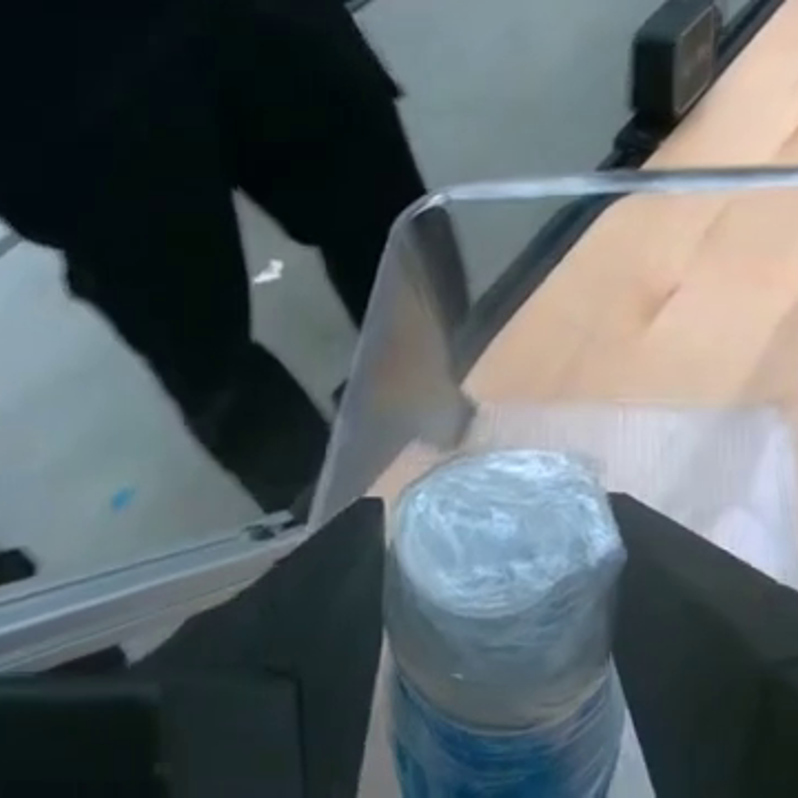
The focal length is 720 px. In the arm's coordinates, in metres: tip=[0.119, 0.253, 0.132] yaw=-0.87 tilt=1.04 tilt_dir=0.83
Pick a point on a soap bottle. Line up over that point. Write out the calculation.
Soap bottle: pixel (504, 581)
Spot straight below the gripper: (495, 525)
Gap right in the image ≈ 0.002 m
Gap up in the image ≈ -0.018 m
Image right, in the arm's axes = (cos(yaw), sin(yaw)) = (cos(-0.87), sin(-0.87)) = (0.645, -0.764)
Image up, in the arm's axes = (-sin(yaw), cos(yaw)) = (0.764, 0.645)
Move = gap right × image right + gap up × image up = 0.002 × (0.645, -0.764) + (-0.018) × (0.764, 0.645) = (-0.012, -0.013) m
Target = tip + move = (0.119, 0.253) + (-0.012, -0.013) = (0.107, 0.240) m
Distance to move = √((-0.012)² + (-0.013)²) = 0.018 m
Already lined up (within 0.02 m)? 0.018 < 0.02, so yes
